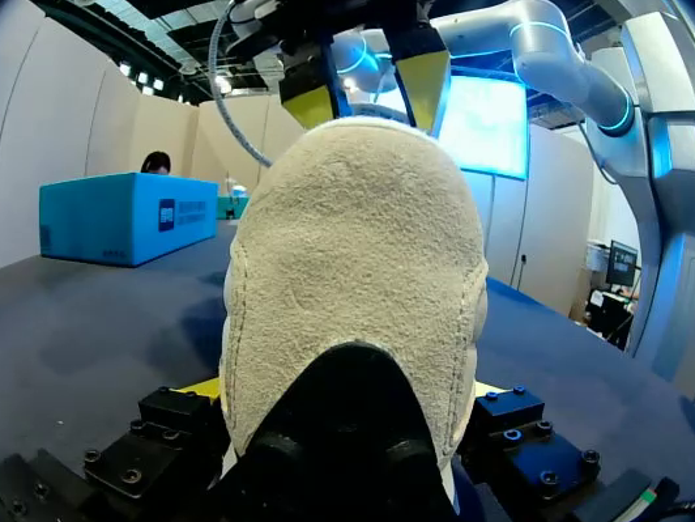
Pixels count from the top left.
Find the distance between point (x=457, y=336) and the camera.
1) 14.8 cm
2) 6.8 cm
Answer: 2) 6.8 cm
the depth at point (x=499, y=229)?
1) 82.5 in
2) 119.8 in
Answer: 1) 82.5 in
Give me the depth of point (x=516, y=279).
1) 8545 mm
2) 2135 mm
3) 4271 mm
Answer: 2) 2135 mm
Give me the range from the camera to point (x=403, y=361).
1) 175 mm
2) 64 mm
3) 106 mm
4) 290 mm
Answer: 2) 64 mm
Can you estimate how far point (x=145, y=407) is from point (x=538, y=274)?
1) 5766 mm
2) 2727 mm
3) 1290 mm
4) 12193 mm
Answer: 2) 2727 mm
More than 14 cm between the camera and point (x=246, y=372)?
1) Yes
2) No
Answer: 2) No
